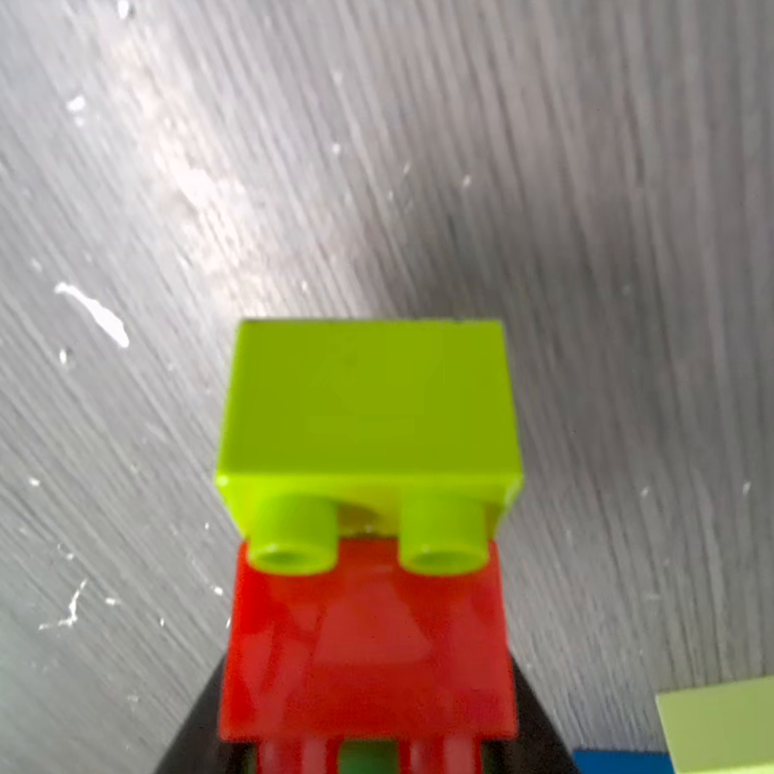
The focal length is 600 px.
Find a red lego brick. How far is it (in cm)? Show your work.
Location: (370, 651)
Edge pixels: (226, 670), (511, 670)
Span in pixels = 511 - 226 = 285 px
True span ≈ 3.2 cm
Depth = focal length · true span / span in pixels = 600 · 3.2 / 285 = 6.7 cm
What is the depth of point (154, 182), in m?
0.102
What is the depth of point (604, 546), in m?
0.135
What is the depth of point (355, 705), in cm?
6.5
